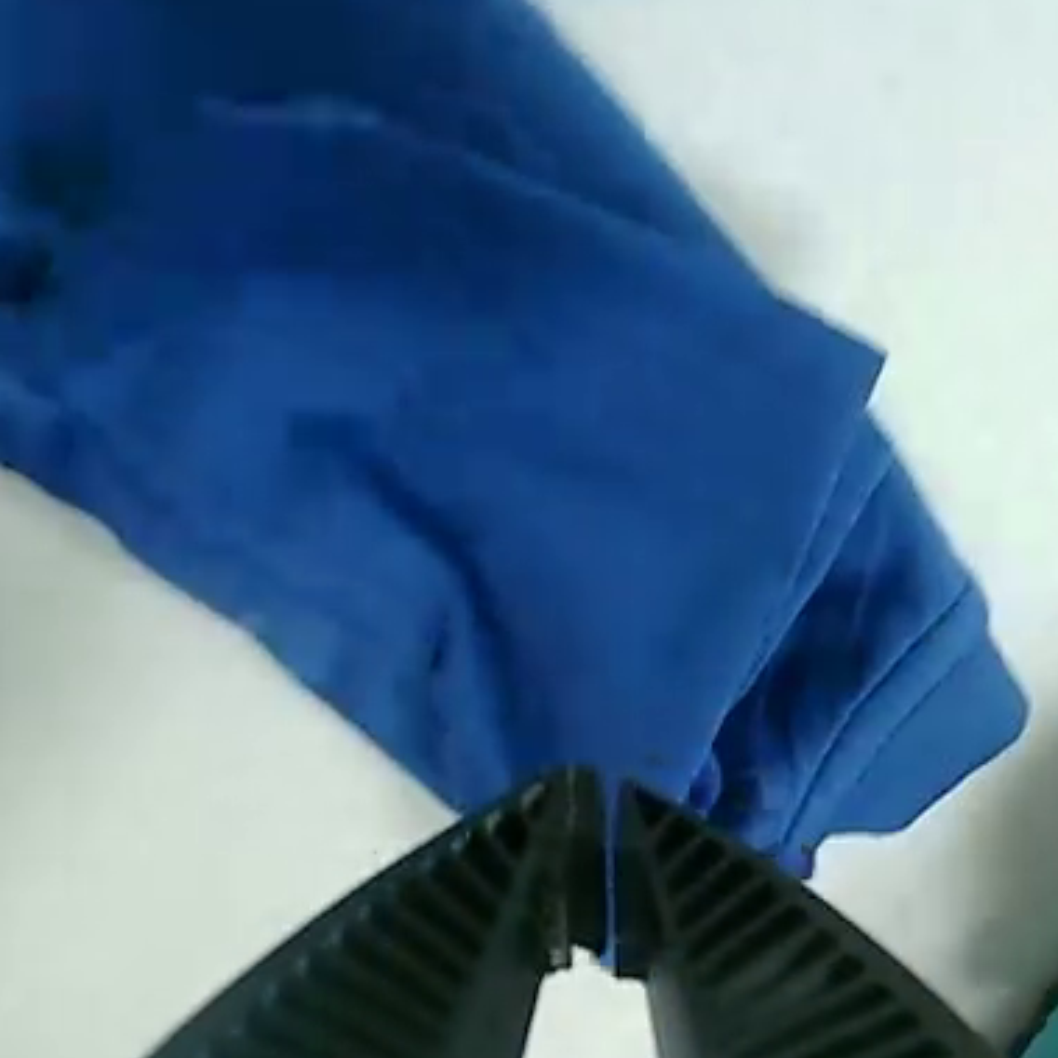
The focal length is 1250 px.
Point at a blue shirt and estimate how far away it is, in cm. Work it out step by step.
Location: (369, 383)
Opposite edges: (213, 609), (576, 59)
Apparent size = sqrt((576 - 213)**2 + (609 - 59)**2) = 659 px
Actual size ~ 10.4 cm
Distance = focal length * actual size / apparent size = 1250 * 10.4 / 659 = 19.7 cm
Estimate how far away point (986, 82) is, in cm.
21.3
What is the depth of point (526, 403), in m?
0.20
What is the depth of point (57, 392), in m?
0.19
